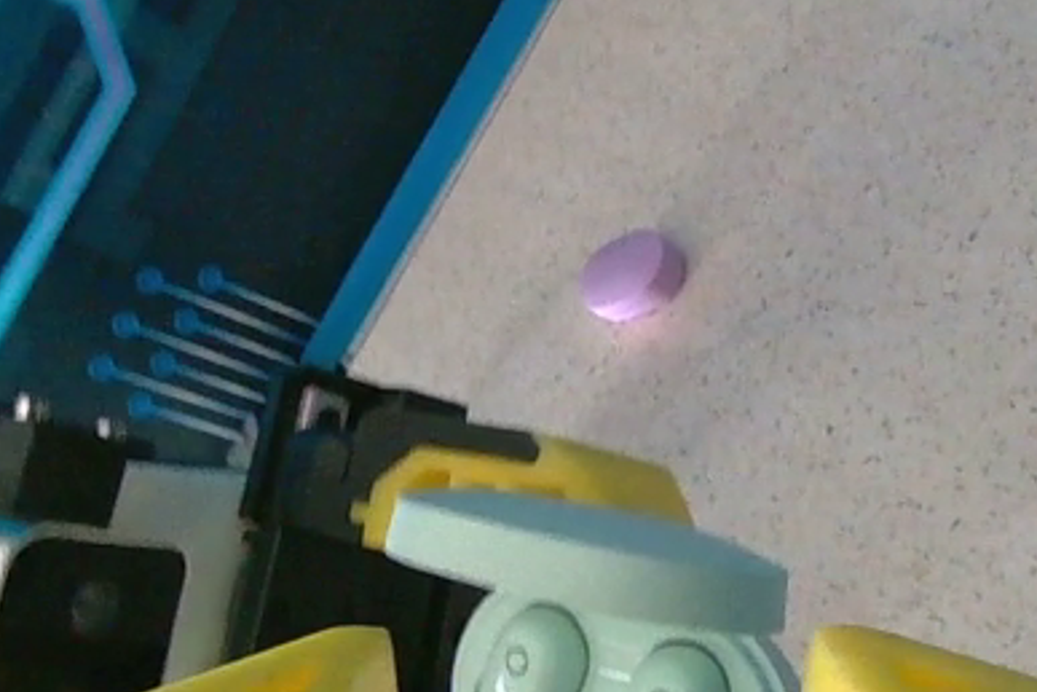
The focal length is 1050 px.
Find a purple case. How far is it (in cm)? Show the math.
Position in the image: (633, 274)
Endpoints: (585, 300), (685, 250)
Size in pixels = √((685 − 585)² + (300 − 250)²) = 112 px
Actual size ≈ 6.1 cm
Distance = focal length × actual size ÷ size in pixels = 1050 × 6.1 ÷ 112 = 57.2 cm
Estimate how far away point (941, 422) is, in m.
0.433
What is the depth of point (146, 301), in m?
0.761
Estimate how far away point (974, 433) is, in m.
0.421
